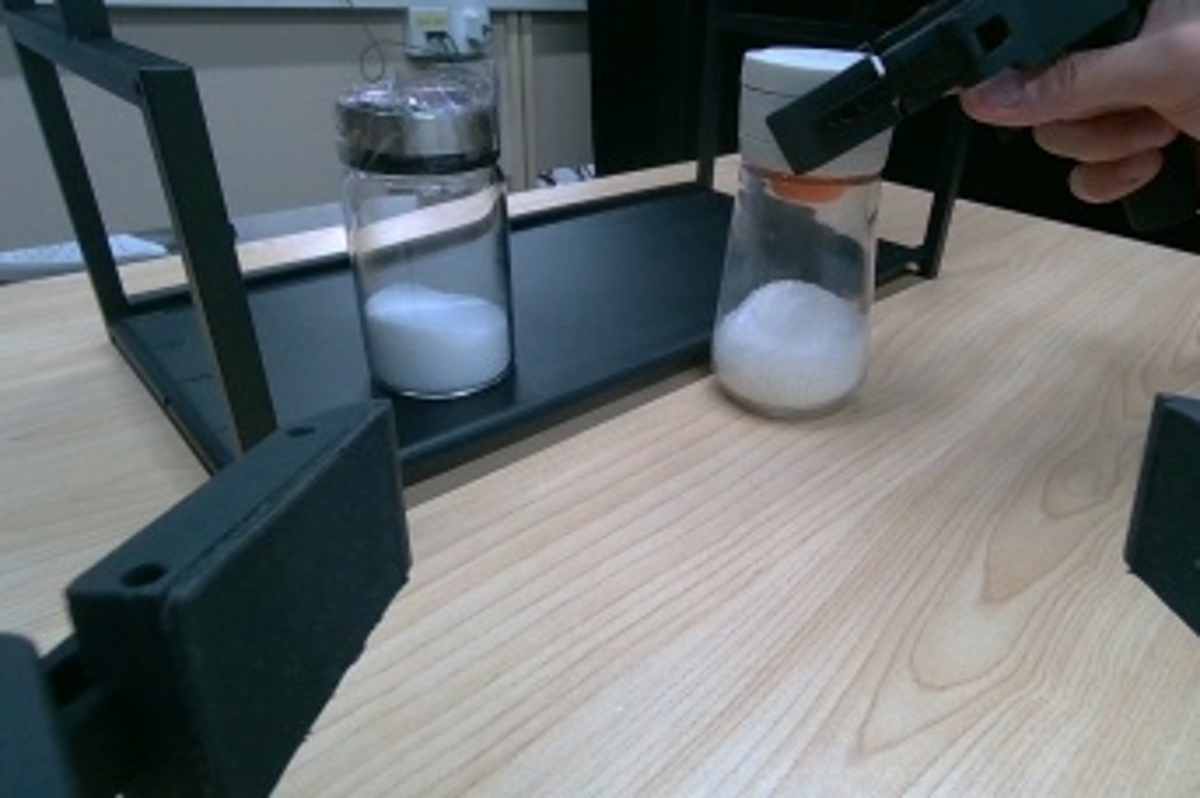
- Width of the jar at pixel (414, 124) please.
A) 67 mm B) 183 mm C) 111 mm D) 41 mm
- A
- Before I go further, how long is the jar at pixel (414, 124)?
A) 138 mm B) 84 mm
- A
